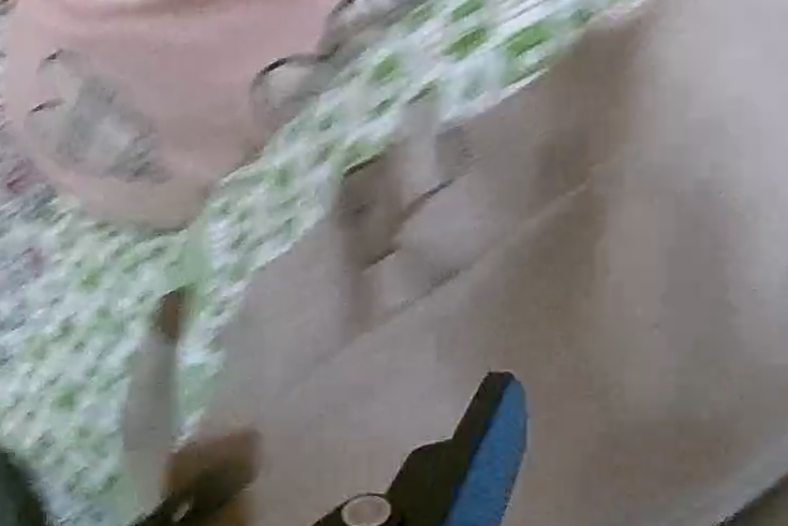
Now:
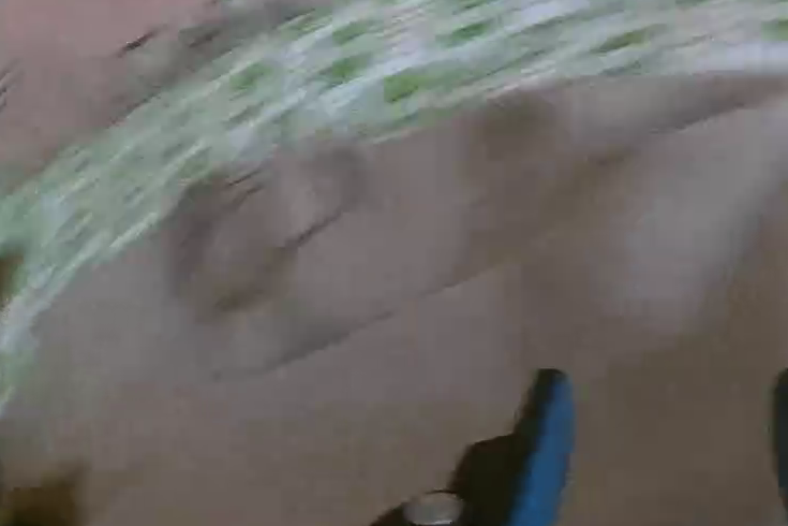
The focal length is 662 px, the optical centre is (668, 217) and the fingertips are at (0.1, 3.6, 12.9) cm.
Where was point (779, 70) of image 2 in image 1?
out of view
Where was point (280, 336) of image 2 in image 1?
[415, 278]
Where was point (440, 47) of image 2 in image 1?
out of view
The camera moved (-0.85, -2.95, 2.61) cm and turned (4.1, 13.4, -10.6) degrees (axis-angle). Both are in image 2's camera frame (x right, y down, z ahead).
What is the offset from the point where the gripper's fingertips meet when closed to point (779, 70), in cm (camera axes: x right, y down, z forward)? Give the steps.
Match in image 1: out of view, so can't triangulate
Depth by eye ≈ 21.4 cm
Right of the camera ≈ 3.7 cm
Down from the camera ≈ -4.9 cm
Offset = (right, down, depth) − fingertips = (3.7, -4.9, 21.4) − (0.1, 3.6, 12.9) = (3.6, -8.5, 8.5) cm
Would closing now pinch that exact spot? no
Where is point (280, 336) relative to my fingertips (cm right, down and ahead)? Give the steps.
Match in image 1: (415, 278)
Lens distortion: too large to triangulate
Depth by eye ≈ 22.1 cm
Right of the camera ≈ -15.0 cm
Down from the camera ≈ 4.6 cm
Offset = (right, down, depth) − fingertips = (-15.0, 4.6, 22.1) − (0.1, 3.6, 12.9) = (-15.1, 1.0, 9.2) cm
Would closing now pinch that exact spot? no
